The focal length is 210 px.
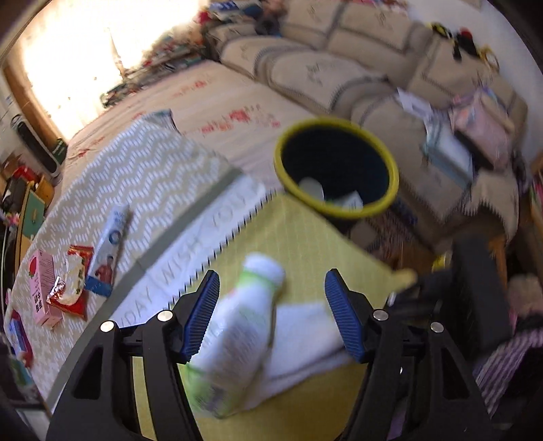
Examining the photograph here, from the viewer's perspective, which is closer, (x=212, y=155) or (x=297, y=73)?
(x=212, y=155)

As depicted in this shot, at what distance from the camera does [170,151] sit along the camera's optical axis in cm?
29.7

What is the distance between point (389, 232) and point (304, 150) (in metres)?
0.805

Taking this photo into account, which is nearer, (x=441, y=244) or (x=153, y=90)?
(x=441, y=244)

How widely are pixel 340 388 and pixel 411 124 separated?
992mm

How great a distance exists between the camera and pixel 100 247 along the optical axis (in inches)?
7.80

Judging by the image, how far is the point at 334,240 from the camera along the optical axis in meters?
0.237

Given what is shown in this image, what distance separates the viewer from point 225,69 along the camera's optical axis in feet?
5.020

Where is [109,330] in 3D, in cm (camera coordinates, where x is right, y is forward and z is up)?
(-6.5, 5.8, -4.3)

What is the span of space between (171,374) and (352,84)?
3.944ft

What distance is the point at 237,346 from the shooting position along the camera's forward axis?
0.148 m

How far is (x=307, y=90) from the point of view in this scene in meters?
0.999

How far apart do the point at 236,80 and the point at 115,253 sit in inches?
66.84

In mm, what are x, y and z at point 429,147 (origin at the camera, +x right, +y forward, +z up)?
(643, 618, 307)

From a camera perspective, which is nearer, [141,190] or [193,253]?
[193,253]

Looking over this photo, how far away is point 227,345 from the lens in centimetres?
14.4

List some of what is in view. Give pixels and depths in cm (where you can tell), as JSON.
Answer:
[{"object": "pink carton", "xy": [42, 288]}, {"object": "red wrapper", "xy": [73, 281]}, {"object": "green label", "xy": [237, 325], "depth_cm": 15.6}, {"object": "toothpaste tube", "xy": [108, 247], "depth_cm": 20.3}, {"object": "sofa", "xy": [339, 68], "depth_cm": 91.8}, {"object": "white paper towel", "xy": [305, 336], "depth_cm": 17.1}]

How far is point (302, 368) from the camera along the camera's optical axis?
158 mm
